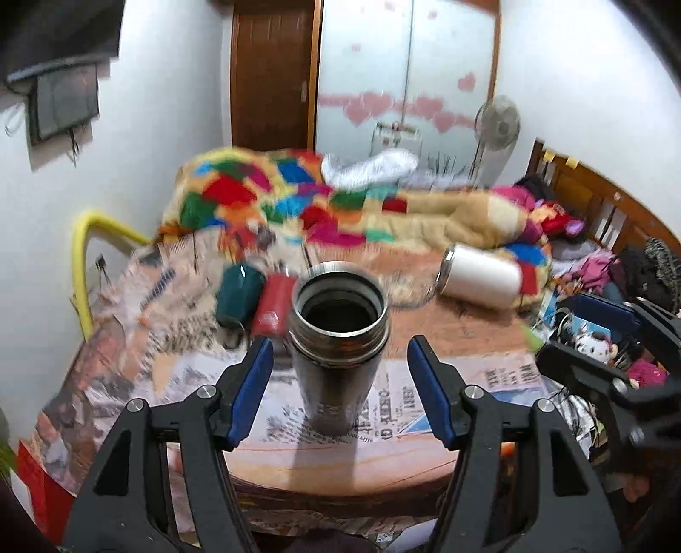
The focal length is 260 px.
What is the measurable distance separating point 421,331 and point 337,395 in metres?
0.24

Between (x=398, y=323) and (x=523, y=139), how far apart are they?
194.6cm

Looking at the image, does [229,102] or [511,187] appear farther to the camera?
[229,102]

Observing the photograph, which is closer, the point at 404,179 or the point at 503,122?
the point at 404,179

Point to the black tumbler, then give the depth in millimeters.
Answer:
(339,347), 128 millimeters

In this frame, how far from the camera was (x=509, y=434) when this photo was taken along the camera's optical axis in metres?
0.06

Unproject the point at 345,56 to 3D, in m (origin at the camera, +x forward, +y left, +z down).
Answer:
(1.519, -0.037, -1.700)

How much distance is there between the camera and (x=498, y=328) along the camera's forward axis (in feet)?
1.23

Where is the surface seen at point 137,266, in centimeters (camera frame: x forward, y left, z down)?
(56.8, 56.7, -2.1)

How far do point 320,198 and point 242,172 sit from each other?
0.936 feet

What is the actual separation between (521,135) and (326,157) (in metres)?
1.55

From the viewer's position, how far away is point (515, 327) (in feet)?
1.23

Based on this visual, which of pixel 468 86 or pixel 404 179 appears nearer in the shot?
pixel 404 179

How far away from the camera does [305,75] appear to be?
203.9 centimetres

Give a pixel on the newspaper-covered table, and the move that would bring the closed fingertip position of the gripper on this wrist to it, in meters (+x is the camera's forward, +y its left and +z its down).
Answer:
(464, 340), offset (0.228, -0.188, 0.067)

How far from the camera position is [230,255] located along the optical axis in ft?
1.94

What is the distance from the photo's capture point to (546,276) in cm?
66.3

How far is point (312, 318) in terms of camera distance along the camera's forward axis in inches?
6.00

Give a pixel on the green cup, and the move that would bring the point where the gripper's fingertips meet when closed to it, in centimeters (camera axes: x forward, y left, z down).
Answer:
[238,294], offset (21.1, 14.0, -0.8)

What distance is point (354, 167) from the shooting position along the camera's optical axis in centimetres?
106.2
